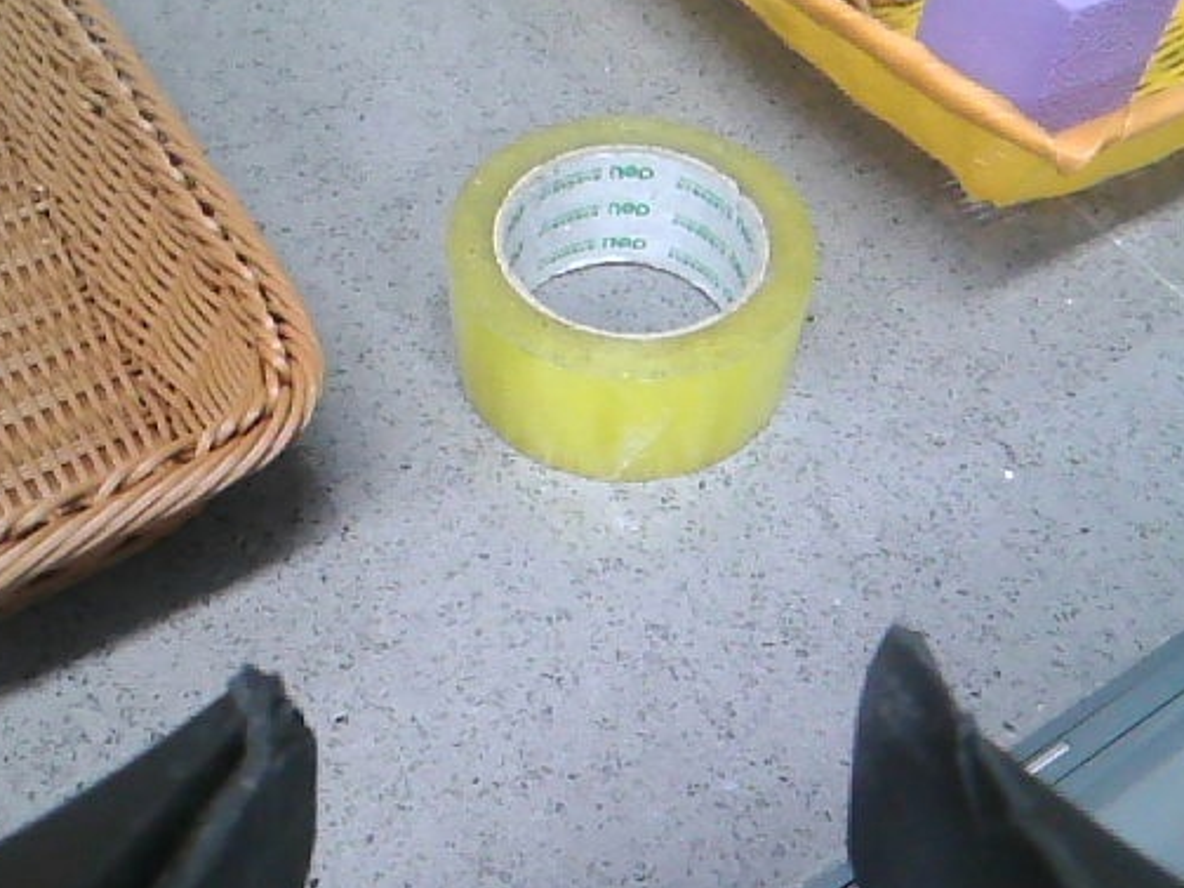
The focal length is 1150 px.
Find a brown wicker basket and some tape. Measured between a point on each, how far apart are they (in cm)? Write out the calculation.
Brown wicker basket: at (83, 347), depth ≈ 35.4 cm
Tape: at (601, 191), depth ≈ 38.0 cm
Offset in the image plane ≈ 16.7 cm
Depth offset = 38.0 - 35.4 = 2.6 cm
Distance = √(offset in the image plane² + depth offset²) = √(16.7² + 2.6²) = 16.9 cm
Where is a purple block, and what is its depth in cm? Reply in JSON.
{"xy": [1067, 52], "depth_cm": 38.1}
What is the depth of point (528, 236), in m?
0.375
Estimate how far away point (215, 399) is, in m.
0.324
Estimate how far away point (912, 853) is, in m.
0.101
